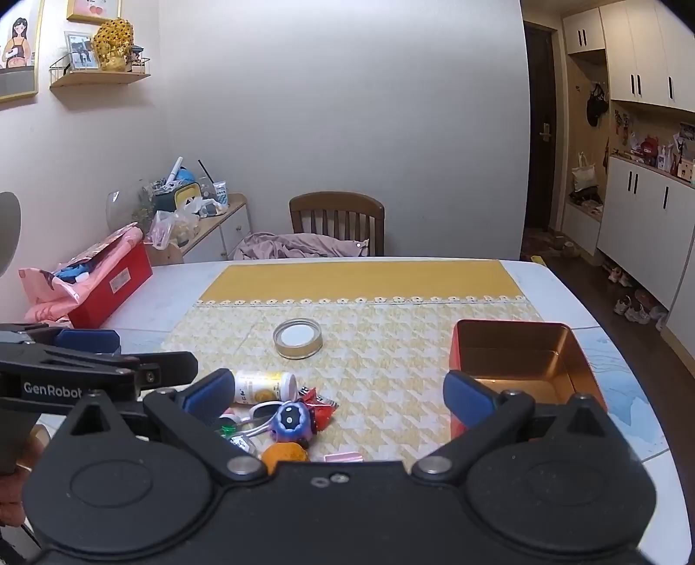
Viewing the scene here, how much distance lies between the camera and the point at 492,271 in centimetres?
66.3

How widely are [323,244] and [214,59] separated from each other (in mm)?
971

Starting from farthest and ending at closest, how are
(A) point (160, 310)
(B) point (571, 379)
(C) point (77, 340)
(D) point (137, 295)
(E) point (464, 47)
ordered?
(E) point (464, 47) → (D) point (137, 295) → (A) point (160, 310) → (B) point (571, 379) → (C) point (77, 340)

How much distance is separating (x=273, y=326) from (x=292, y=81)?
42.36 inches

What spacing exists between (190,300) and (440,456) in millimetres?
707

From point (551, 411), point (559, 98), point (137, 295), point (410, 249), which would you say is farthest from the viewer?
point (559, 98)

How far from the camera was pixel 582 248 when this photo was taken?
228.4 centimetres

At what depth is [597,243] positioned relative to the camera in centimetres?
204.5

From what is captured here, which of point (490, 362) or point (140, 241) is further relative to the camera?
point (140, 241)

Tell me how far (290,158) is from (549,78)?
272.2cm

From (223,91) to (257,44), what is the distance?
9.90 inches

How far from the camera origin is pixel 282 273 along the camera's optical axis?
2.420 feet

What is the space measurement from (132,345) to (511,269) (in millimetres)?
829

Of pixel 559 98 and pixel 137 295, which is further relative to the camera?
pixel 559 98

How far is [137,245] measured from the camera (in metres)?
0.748

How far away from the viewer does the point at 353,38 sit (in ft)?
3.260

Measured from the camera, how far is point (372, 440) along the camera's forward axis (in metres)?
0.349

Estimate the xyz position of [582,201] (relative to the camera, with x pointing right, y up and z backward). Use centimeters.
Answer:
(225.4, 88.7, -230.0)

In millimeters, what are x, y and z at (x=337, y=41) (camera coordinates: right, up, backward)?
(-12, 1023, -1003)

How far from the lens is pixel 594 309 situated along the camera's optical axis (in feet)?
5.375

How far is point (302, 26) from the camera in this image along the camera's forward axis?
0.970 m

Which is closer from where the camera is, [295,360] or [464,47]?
[295,360]

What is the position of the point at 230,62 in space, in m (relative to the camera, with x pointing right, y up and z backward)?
(-0.468, 0.995, -1.053)
